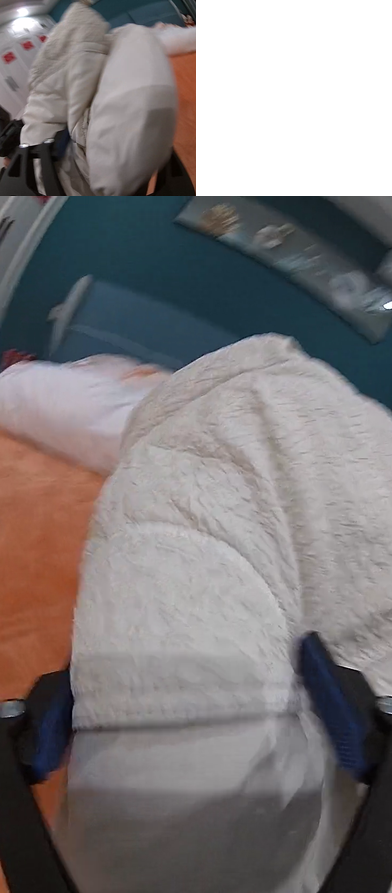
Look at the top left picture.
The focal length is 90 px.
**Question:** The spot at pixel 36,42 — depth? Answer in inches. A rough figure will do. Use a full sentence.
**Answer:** Seen from the camera, the spot at pixel 36,42 lies at a depth of 45 inches.

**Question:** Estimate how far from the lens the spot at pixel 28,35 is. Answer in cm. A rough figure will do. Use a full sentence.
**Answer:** From where the picture was taken, the spot at pixel 28,35 is about 99 centimeters away.

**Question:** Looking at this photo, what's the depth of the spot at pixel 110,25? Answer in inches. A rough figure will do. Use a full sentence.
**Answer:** The spot at pixel 110,25 sits 50 inches from the camera.

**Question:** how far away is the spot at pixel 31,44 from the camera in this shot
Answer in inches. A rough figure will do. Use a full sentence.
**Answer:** Relative to the camera, the spot at pixel 31,44 sits at a depth of 41 inches.

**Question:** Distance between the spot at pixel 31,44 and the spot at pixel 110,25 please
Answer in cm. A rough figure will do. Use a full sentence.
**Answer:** Going straight from the spot at pixel 31,44 to the spot at pixel 110,25 covers 143 centimeters.

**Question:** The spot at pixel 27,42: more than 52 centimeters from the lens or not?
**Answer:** Yes.

